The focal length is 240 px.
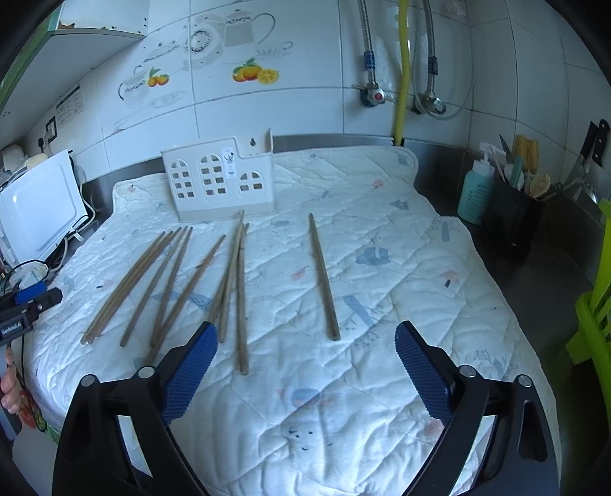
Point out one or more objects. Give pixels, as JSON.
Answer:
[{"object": "steel counter", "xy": [535, 275]}]

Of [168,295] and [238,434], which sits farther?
[168,295]

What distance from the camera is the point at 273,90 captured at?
400 millimetres

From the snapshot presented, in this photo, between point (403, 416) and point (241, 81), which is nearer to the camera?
point (403, 416)

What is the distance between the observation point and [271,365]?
0.585 feet

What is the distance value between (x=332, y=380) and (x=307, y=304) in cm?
8.5

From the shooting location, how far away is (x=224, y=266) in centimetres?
28.5

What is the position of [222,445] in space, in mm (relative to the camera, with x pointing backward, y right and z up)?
(-121, -59, -133)

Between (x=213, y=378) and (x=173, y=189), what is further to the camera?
(x=173, y=189)

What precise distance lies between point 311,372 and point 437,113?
520 mm

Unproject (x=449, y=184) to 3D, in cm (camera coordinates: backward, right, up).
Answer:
(-48.2, 35.9, 18.7)

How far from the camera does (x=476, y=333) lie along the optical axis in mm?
180

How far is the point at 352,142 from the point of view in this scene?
1.468ft

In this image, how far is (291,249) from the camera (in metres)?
0.310

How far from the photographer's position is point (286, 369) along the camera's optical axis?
0.175 m

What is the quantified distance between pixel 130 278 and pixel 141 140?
420mm

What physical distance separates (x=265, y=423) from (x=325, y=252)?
21.2 cm

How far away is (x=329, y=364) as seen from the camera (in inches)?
6.96
